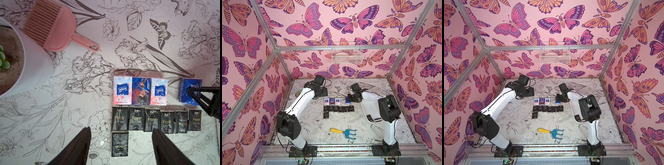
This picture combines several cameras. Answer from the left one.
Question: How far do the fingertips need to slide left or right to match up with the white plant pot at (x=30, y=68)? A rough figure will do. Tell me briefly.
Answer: Should be 0.16 metres to the left.

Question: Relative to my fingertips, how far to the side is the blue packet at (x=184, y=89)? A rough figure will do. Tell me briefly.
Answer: Probably 0.18 metres to the right.

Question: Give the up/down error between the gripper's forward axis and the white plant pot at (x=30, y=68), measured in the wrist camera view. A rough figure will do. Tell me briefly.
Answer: Should be 0.03 metres up.

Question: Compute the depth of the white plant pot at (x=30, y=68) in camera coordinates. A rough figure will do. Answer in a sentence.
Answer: I'd say 0.16 metres.

